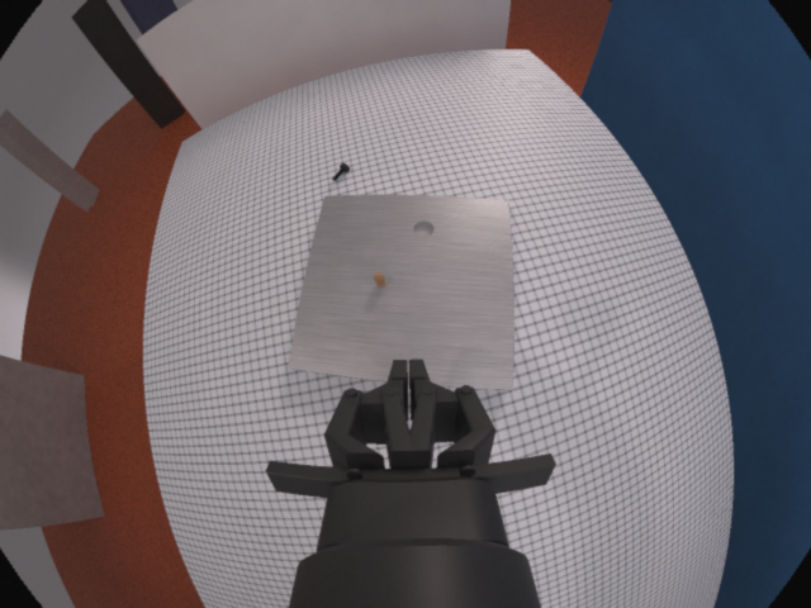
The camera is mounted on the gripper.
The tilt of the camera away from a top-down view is 18 deg.
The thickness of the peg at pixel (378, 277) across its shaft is 8 millimetres.
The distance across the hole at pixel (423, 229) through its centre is 17 millimetres.
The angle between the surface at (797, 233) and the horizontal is 90 deg.
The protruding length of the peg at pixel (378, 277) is 12 millimetres.
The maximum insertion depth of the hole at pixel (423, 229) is 4 millimetres.
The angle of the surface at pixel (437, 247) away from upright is 90 deg.
